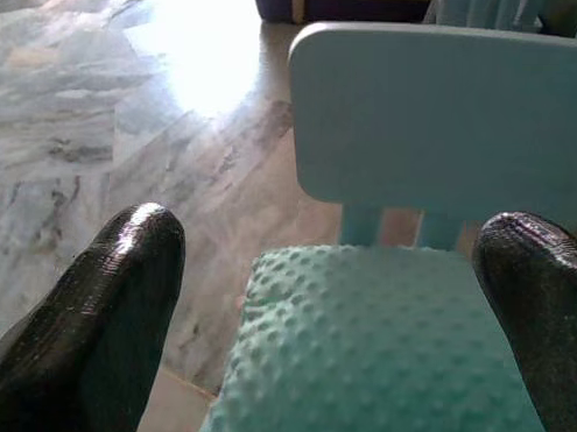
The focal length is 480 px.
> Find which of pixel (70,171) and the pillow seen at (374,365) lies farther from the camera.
pixel (70,171)
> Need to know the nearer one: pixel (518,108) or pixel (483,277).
pixel (483,277)
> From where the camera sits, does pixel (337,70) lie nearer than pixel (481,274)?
no
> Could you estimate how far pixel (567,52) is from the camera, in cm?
~42.8 centimetres
